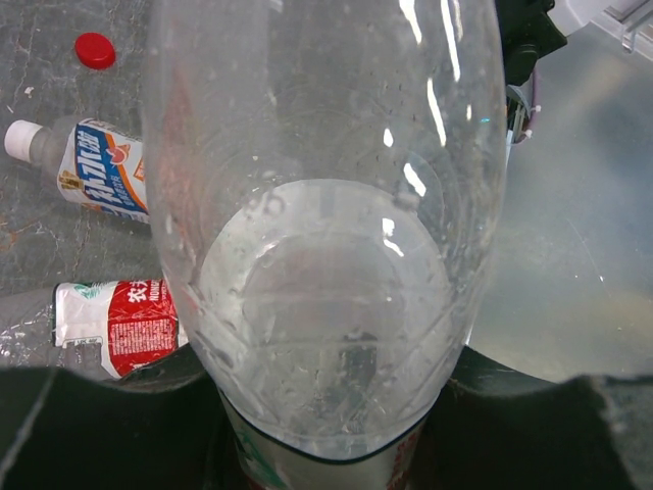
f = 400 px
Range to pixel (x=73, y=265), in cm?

32.8 cm

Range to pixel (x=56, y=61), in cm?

36.3 cm

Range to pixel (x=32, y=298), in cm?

27.6 cm

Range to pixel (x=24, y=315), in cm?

27.1 cm

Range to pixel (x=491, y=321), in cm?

43.7 cm

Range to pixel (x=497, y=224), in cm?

47.6 cm

